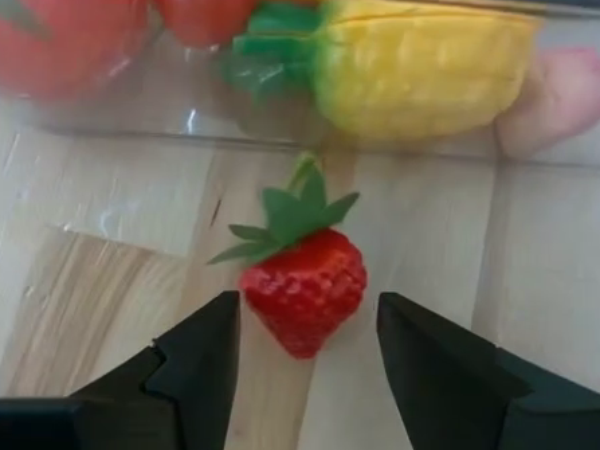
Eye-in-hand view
Guess how far the strawberry seen at 302,286 is from the lens.
(1) 20.6 cm (2) 10.2 cm
(2) 10.2 cm
For this image, is the spot at 226,266 less than 9 cm away from the camera?
(1) Yes (2) No
(2) No
What's the depth of the spot at 36,308 in this frame?
(1) 12.0 cm (2) 23.8 cm
(1) 12.0 cm
Need depth of the spot at 436,133 from the camera.
(1) 16.4 cm (2) 23.1 cm (3) 32.5 cm (4) 11.7 cm
(4) 11.7 cm
Estimate how far from the lens the spot at 242,34 is.
(1) 5.3 cm (2) 10.9 cm (3) 2.6 cm
(2) 10.9 cm
Give the 3D distance separating the spot at 242,34 and the strawberry seen at 302,286.
(1) 6.4 cm (2) 14.1 cm
(1) 6.4 cm
I want the depth gap: how far behind the spot at 397,371 is the spot at 563,28?
(1) 11.0 cm (2) 5.9 cm
(2) 5.9 cm
